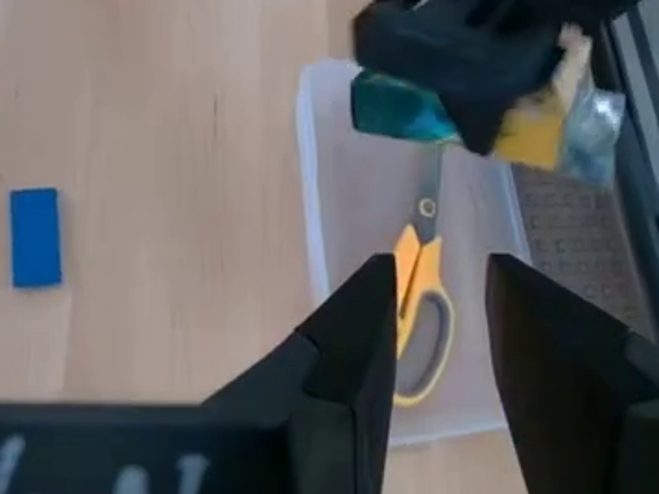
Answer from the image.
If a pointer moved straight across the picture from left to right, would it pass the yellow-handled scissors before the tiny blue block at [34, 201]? no
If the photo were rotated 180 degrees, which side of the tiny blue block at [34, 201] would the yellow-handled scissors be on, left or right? left
